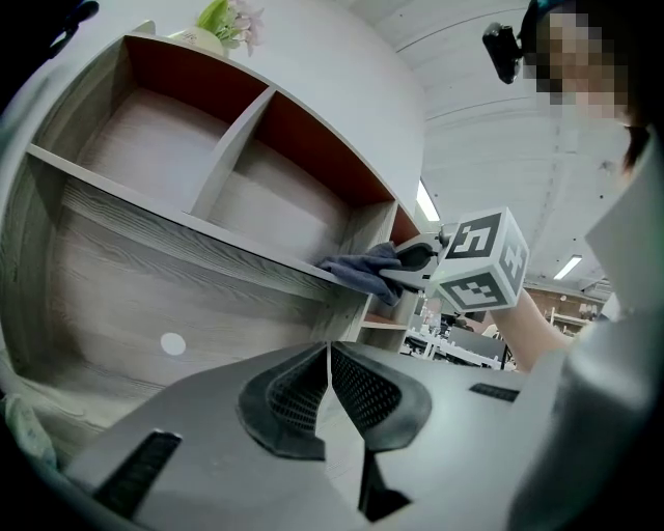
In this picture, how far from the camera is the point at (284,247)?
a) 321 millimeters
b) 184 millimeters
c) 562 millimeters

a

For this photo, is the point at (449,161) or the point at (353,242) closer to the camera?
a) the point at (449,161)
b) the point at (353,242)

b

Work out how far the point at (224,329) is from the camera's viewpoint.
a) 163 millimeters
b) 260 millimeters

b

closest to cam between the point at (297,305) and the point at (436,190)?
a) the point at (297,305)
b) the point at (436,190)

a

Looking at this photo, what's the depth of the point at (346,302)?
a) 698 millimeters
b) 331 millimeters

b

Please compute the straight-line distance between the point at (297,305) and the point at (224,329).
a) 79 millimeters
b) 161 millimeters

b

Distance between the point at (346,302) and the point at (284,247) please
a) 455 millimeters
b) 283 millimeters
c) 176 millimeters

c

